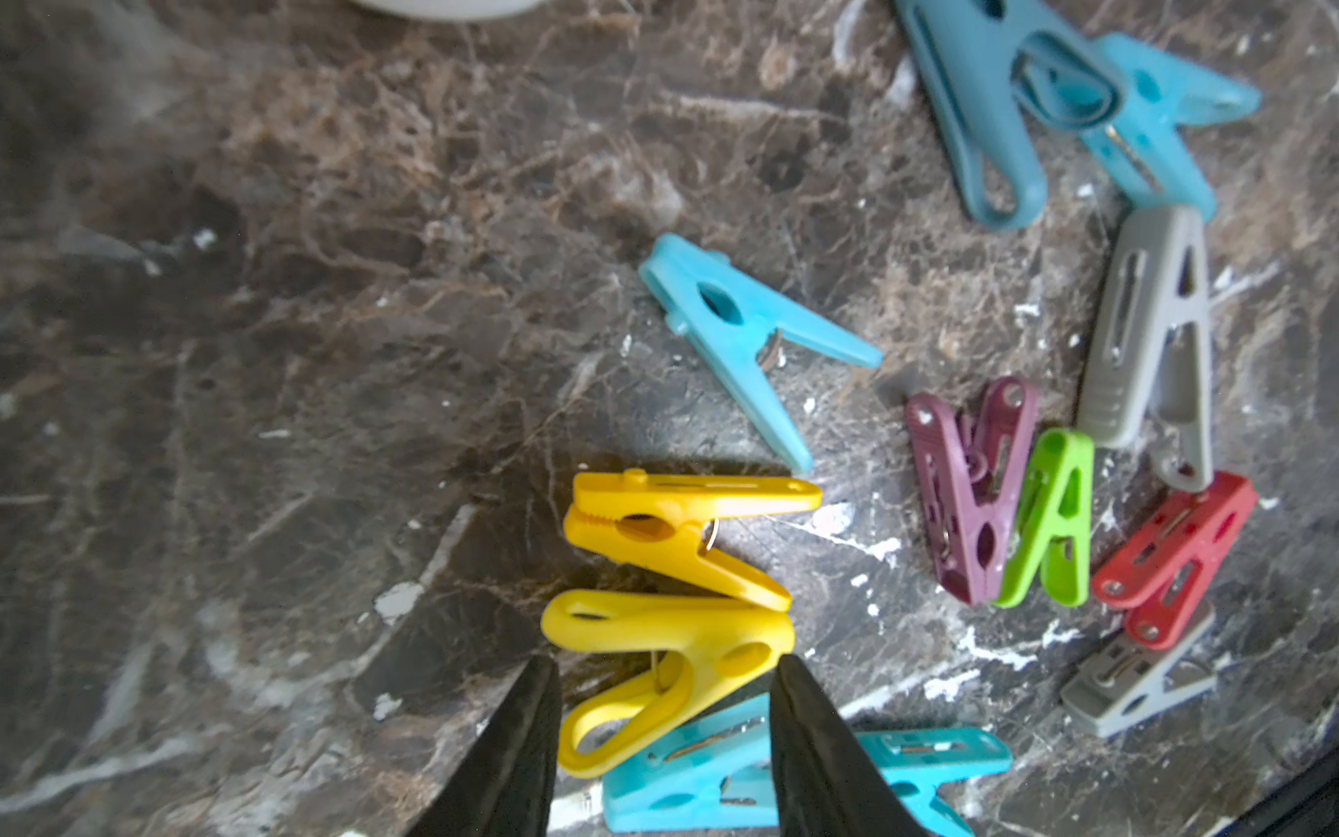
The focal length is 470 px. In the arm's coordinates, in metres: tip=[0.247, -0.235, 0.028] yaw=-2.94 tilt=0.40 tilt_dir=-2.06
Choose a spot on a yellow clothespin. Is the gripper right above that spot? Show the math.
Yellow clothespin: at (672, 652)
Spot straight below the gripper: (657, 667)
Error right in the picture ≈ 0.004 m
Error up in the picture ≈ 0.000 m
Picture right, in the arm's axes = (cos(yaw), sin(yaw)) = (cos(-2.94), sin(-2.94)) = (-0.980, -0.200)
Picture up, in the arm's axes = (-sin(yaw), cos(yaw)) = (0.200, -0.980)
Move = error right * picture right + error up * picture up = 0.004 * (-0.980, -0.200) + 0.000 * (0.200, -0.980) = (-0.004, -0.001) m
New position = tip + move = (0.247, -0.235) + (-0.004, -0.001) = (0.243, -0.236) m
Distance to move = sqrt((-0.004)^2 + (-0.001)^2) = 0.004 m
Lined up (within 0.02 m)? 0.004 < 0.02, so yes
